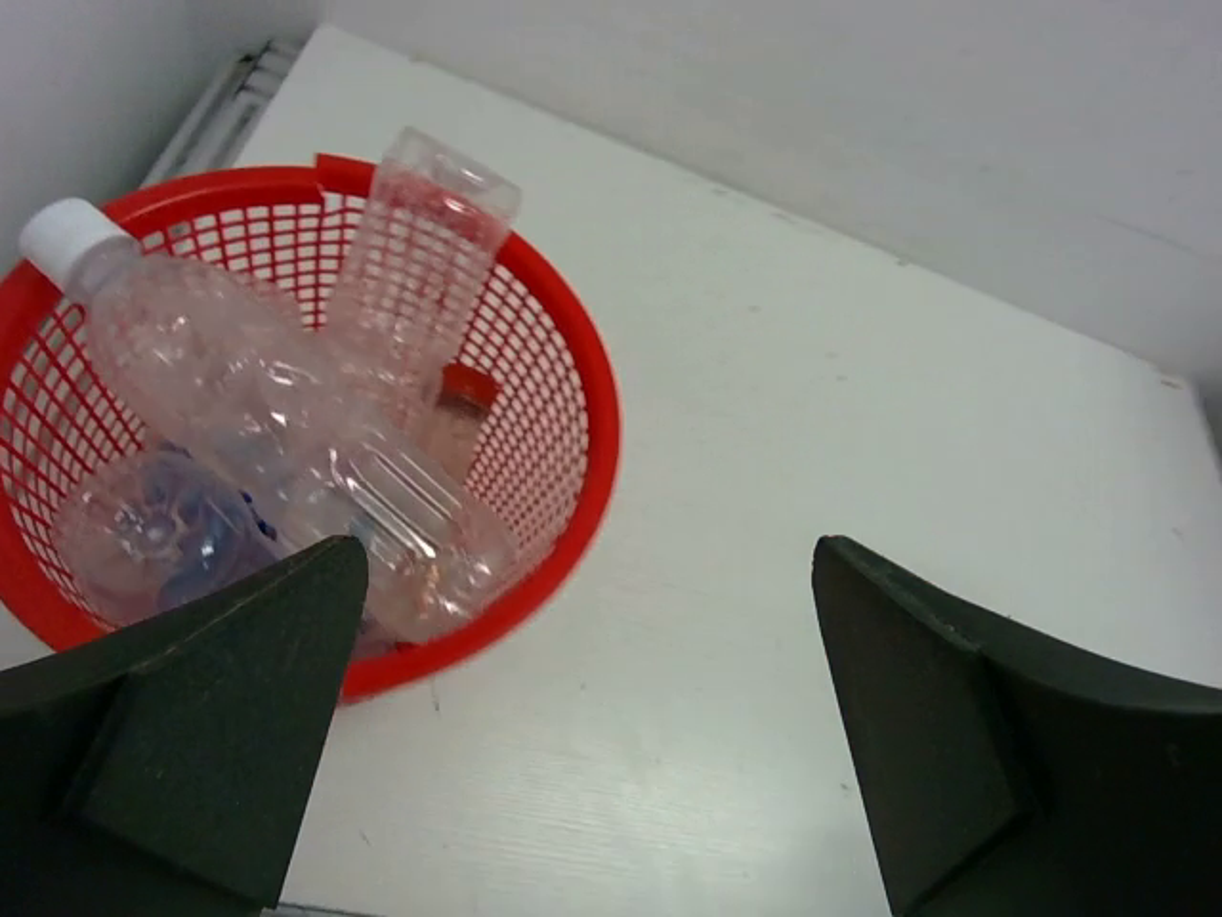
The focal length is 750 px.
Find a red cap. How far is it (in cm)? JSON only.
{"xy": [463, 388], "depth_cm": 40.0}
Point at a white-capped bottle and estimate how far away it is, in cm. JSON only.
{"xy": [182, 344], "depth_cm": 27.3}
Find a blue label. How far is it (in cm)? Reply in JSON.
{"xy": [182, 533], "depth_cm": 27.6}
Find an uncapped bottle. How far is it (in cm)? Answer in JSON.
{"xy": [411, 268], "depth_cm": 39.5}
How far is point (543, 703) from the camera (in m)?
0.486
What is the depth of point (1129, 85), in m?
0.651
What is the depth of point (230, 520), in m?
0.279
